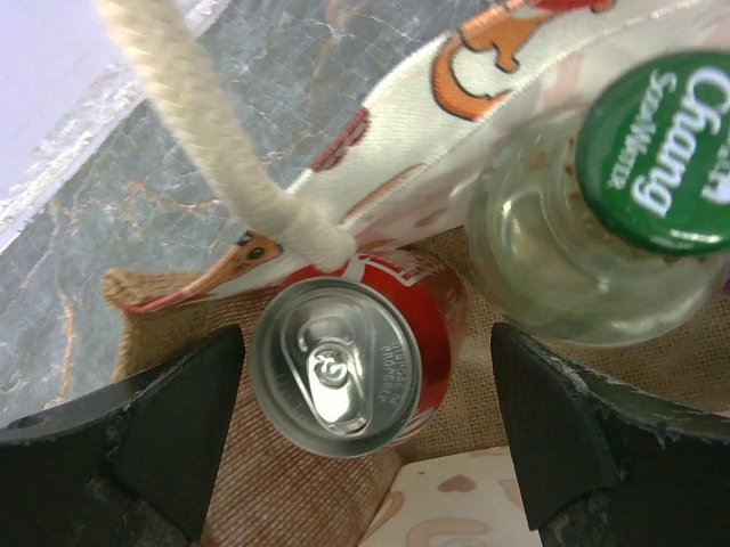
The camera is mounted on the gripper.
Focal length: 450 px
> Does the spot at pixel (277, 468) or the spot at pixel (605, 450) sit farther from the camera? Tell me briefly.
The spot at pixel (277, 468) is more distant.
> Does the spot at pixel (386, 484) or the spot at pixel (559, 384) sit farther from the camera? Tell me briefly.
The spot at pixel (386, 484) lies farther out.
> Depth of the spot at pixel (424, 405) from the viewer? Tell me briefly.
About 5.1 in from the camera.
